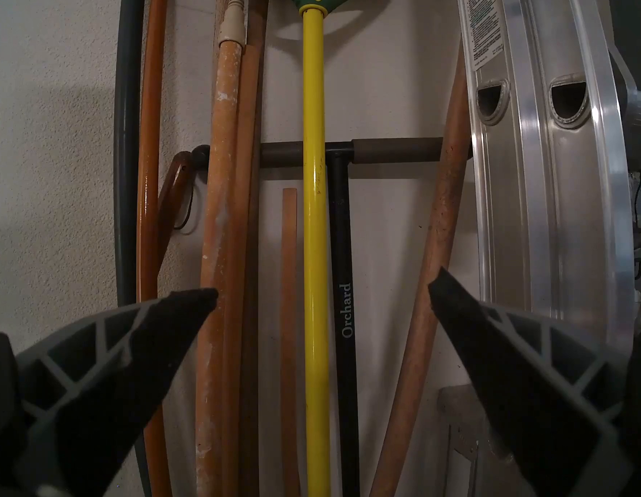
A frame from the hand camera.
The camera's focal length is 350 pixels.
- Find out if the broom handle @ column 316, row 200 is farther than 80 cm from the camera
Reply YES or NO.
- NO
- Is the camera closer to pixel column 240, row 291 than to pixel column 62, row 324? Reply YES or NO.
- YES
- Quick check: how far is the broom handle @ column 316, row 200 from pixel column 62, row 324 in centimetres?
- 42.9 cm
